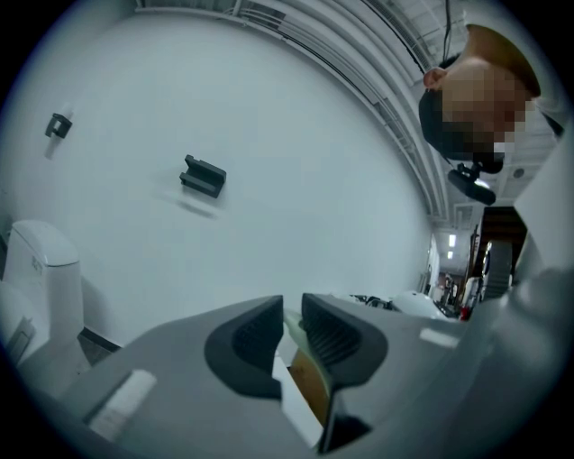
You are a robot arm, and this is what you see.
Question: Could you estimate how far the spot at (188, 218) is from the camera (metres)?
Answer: 0.514 metres

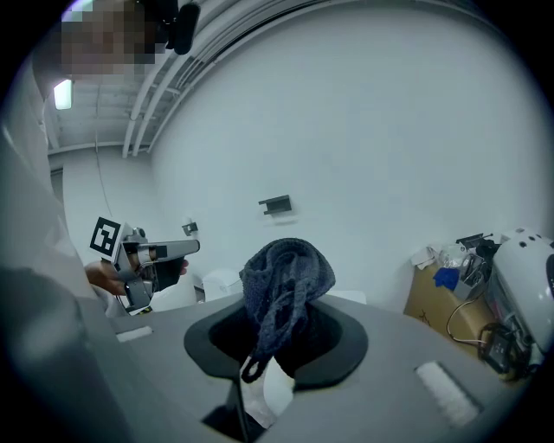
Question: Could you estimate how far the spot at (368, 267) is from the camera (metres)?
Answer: 0.683 metres

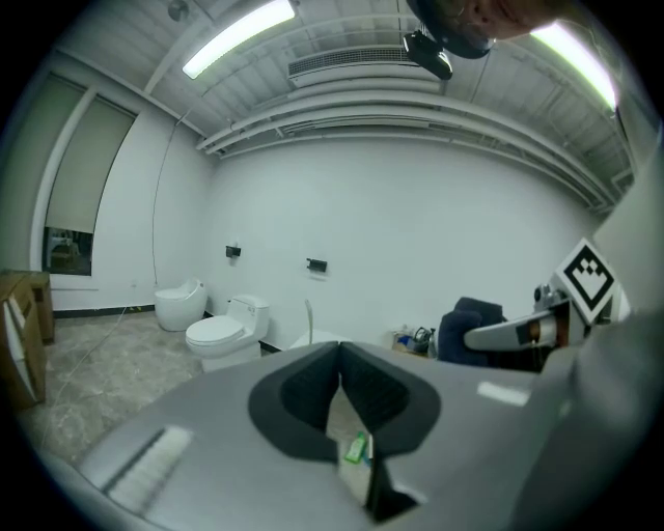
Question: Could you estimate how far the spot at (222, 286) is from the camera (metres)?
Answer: 1.834 metres

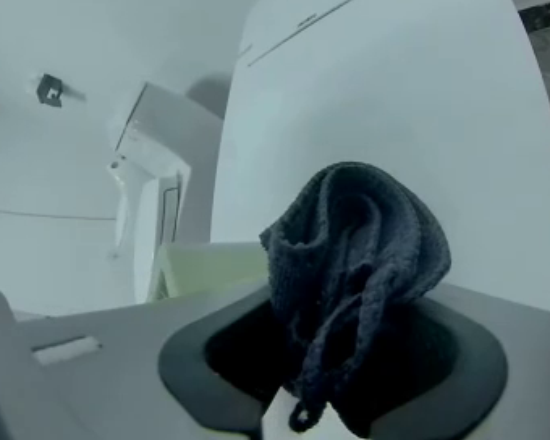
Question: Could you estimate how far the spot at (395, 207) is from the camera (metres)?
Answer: 0.089 metres

